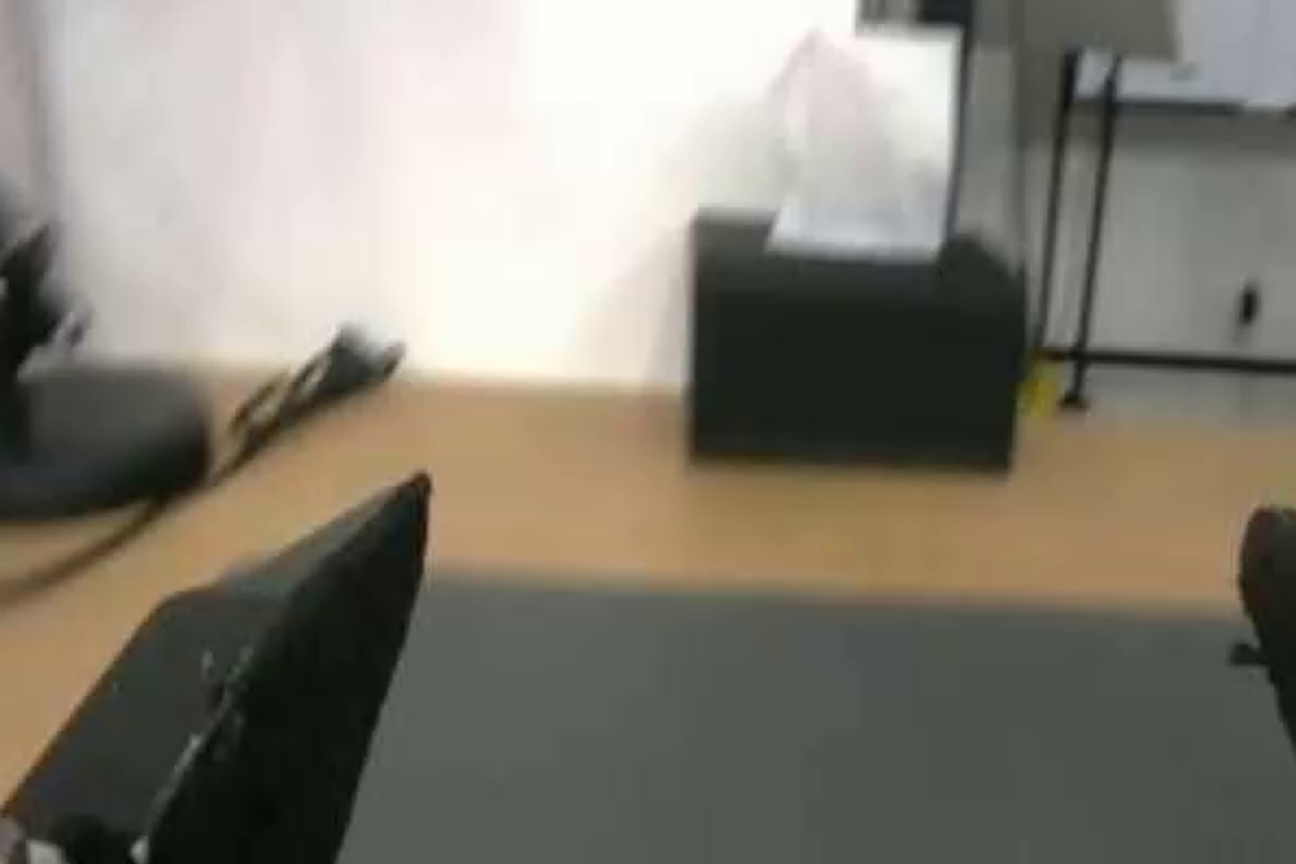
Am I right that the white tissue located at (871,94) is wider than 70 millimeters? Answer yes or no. Yes.
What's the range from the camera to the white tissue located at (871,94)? 630 millimeters.
